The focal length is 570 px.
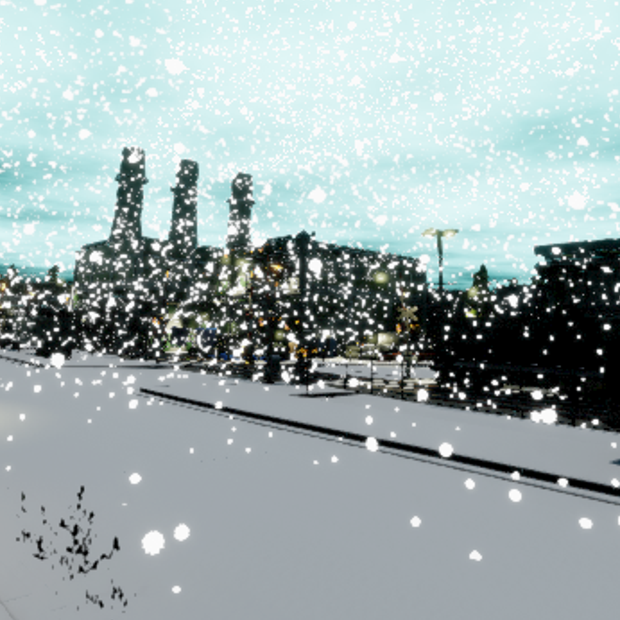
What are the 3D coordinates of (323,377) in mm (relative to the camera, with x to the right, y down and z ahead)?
(770, 4281, 41540)

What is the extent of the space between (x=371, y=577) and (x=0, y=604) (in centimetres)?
456

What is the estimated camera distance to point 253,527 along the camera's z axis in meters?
10.2

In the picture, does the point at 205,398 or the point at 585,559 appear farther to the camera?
the point at 205,398

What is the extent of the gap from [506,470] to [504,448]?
2.20 metres

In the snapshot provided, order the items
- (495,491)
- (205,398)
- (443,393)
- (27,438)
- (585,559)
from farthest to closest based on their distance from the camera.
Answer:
(443,393) > (205,398) > (27,438) > (495,491) > (585,559)

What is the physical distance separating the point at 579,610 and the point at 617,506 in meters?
5.71

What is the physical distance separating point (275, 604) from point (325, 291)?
6991 cm

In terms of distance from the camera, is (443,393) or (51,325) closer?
(443,393)

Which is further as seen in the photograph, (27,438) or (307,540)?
(27,438)

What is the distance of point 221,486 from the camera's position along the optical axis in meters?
12.6

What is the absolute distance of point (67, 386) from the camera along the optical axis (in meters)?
30.4

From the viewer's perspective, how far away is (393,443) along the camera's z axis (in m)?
17.3

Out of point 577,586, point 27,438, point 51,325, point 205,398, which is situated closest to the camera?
point 577,586

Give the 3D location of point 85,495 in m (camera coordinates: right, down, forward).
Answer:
(-4.31, 3.40, 11.40)

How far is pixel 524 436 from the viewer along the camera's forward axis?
19476 millimetres

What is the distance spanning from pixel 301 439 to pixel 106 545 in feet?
32.0

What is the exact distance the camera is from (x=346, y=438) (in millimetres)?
18561

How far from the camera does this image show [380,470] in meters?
14.9

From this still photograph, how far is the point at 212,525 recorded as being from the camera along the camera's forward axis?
1014 centimetres

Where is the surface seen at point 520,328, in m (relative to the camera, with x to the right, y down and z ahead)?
(10.63, 0.64, 30.61)

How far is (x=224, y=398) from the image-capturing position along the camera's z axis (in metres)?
25.7

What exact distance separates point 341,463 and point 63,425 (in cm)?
924
